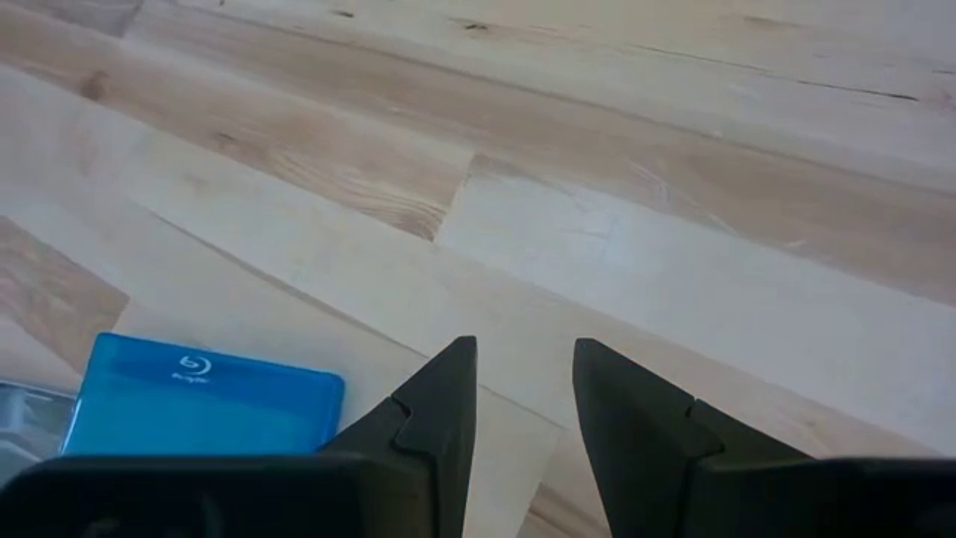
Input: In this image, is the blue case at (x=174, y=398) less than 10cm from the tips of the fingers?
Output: No.
